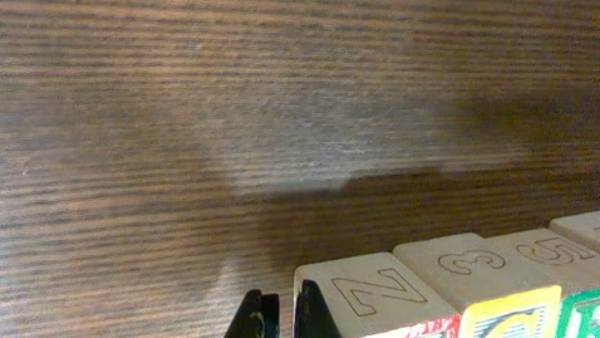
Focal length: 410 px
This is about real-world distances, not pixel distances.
<question>how far away is the spot at x=75, y=118 from the spot at x=560, y=215
Roughly is fine.</question>
<answer>0.15 metres</answer>
<question>Is the spot at x=75, y=118 more distant from the camera than 0.065 metres? Yes or no?</question>
<answer>Yes.</answer>
<question>How far is it from the spot at x=412, y=132 over to the spot at x=387, y=157? Roughly is fine.</question>
<answer>Close to 0.01 metres.</answer>
<question>Based on this photo, what's the distance between the spot at x=304, y=23 and the spot at x=581, y=0? Roughly is fine.</question>
<answer>I'd say 0.08 metres.</answer>
<question>At what distance from the camera does the spot at x=304, y=23 appear? Roughly is fine.</question>
<answer>Approximately 0.09 metres.</answer>
<question>Could you check which is nearer to the camera, the spot at x=387, y=157 or the spot at x=560, y=215?</question>
<answer>The spot at x=387, y=157 is closer to the camera.</answer>
